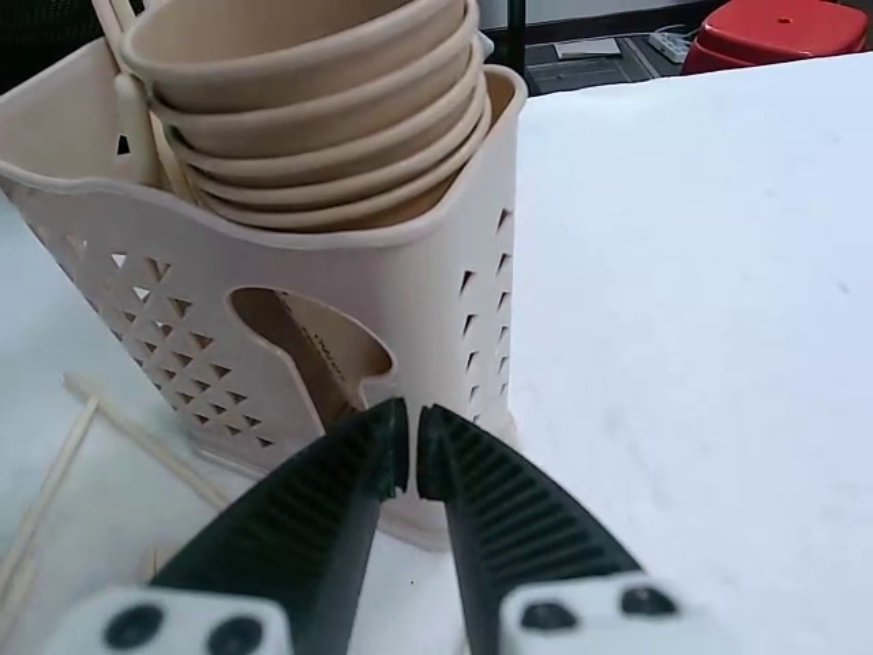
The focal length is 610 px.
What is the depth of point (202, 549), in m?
0.092
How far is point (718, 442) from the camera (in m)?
0.259
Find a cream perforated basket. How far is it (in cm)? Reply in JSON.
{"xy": [401, 303], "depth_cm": 13.8}
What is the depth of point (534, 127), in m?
0.430
